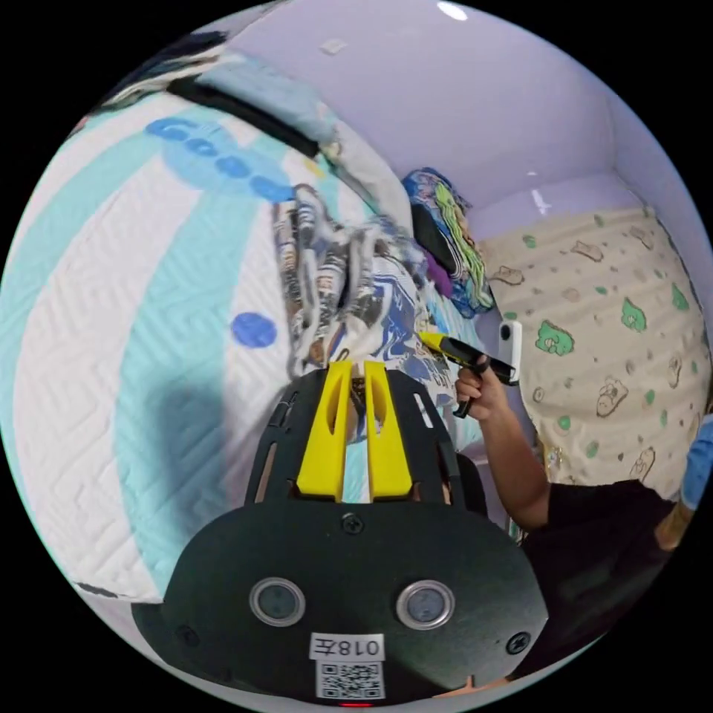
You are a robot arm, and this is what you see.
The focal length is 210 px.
In this photo, of the point at (434, 257) and the point at (523, 395), the more distant one is the point at (523, 395).
Of the two, the point at (353, 488) and the point at (457, 203), the farther is the point at (457, 203).
Measured point to point, the point at (353, 488) and the point at (536, 300) are 149.2 centimeters apart.
The camera's distance to the point at (354, 472) comes out to 21.2 centimeters.
The distance from the camera to the point at (413, 453) is 7.3 centimeters.
The range from the camera to the point at (536, 300) is 100.7 centimeters.
